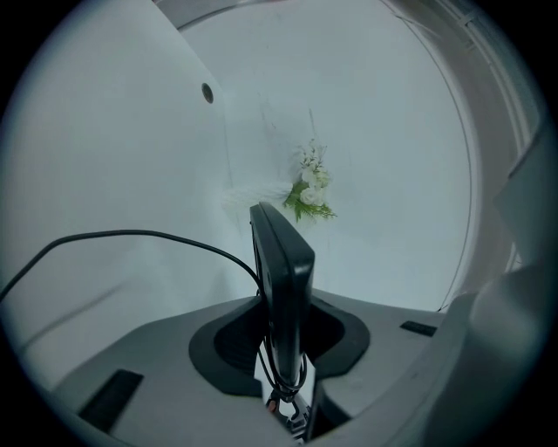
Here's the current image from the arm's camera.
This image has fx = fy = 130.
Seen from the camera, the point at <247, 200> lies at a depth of 36.5 centimeters.
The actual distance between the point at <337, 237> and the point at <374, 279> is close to 30.5 centimeters.
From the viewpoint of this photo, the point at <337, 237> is 47.5 centimeters away.
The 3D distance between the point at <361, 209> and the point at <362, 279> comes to 31.8 centimeters.
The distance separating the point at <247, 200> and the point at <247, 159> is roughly 17.5 centimeters.
